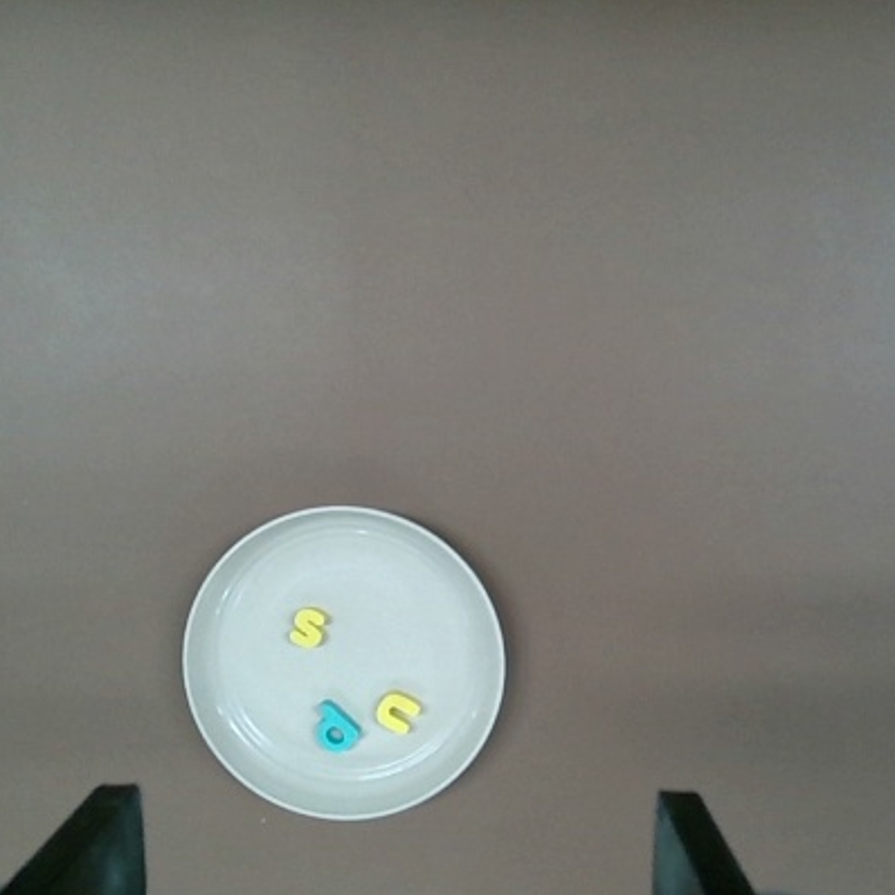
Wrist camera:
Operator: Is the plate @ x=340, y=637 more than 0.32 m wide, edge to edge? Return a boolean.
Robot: False
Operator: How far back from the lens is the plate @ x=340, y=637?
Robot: About 54.9 cm.
